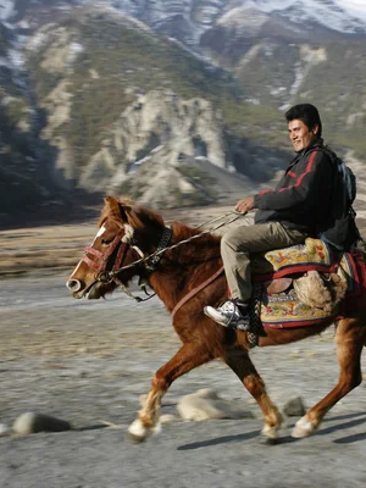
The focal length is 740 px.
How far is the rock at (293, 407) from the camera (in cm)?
830.5
